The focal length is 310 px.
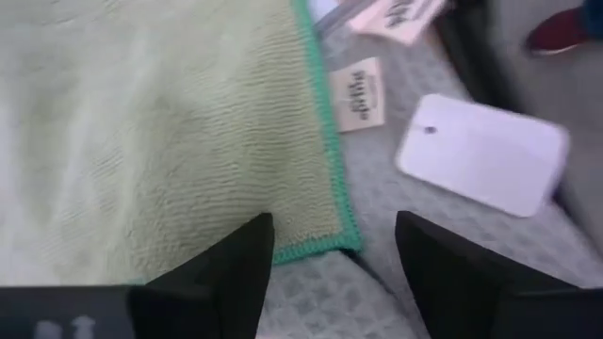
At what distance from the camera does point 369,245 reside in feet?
0.392

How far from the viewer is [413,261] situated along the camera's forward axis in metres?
0.091

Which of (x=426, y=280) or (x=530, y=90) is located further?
(x=530, y=90)

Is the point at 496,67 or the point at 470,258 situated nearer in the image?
the point at 470,258

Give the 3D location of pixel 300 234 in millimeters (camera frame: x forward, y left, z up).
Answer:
(118, 2, -24)

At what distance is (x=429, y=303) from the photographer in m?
0.083

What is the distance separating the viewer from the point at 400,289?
11.3cm

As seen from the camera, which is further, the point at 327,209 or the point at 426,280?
the point at 327,209

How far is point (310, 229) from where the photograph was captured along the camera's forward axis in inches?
4.64

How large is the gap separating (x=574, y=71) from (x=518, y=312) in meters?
0.111

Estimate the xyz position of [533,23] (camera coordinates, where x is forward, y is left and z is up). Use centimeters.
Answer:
(12.0, -9.2, 6.0)

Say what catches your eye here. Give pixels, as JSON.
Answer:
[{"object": "white card", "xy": [482, 153]}]

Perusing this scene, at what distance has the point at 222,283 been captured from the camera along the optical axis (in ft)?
0.199

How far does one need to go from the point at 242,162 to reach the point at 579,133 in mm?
129

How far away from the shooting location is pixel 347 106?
0.129m

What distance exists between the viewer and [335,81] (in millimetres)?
131

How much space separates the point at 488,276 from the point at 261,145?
8.8 centimetres

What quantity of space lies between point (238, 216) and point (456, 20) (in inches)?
4.78
